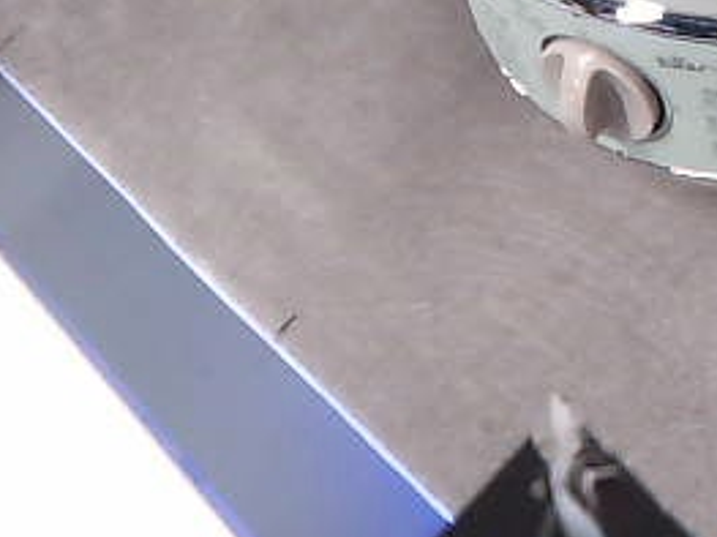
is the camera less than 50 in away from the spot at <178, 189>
yes
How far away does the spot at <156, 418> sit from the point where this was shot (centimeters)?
about 47.3 cm
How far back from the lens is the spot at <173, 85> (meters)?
about 0.534 m
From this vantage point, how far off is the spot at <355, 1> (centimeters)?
about 51.5 cm
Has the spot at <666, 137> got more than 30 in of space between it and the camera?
no
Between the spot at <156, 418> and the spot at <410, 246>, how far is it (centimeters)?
about 11.3 cm
